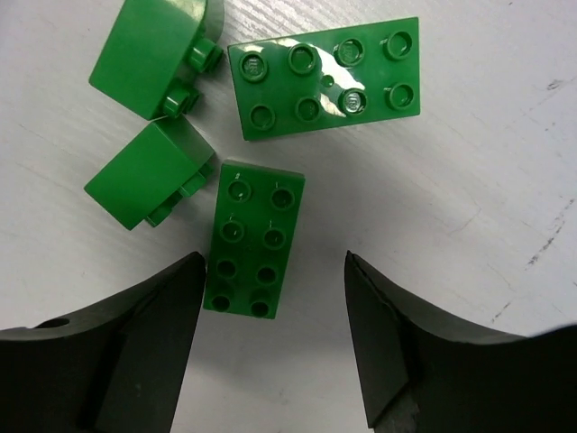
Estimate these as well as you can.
> Right or left: which way to slide the gripper toward the small green studded plastic brick at column 349, row 76?
Right
> Looking down the gripper's axis, how far ahead of the tips is the small green studded plastic brick at column 349, row 76?
31 millimeters
